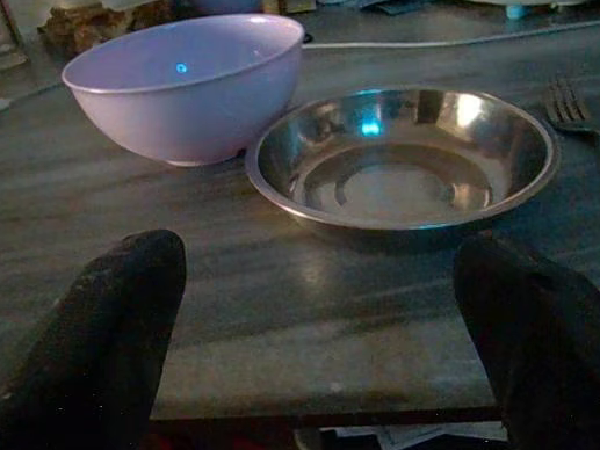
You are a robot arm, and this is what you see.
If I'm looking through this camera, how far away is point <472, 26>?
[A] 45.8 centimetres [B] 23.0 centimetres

[A] 45.8 centimetres

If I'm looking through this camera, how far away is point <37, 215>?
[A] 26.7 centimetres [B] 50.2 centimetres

[A] 26.7 centimetres

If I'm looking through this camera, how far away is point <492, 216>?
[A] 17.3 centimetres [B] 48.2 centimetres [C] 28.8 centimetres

[A] 17.3 centimetres

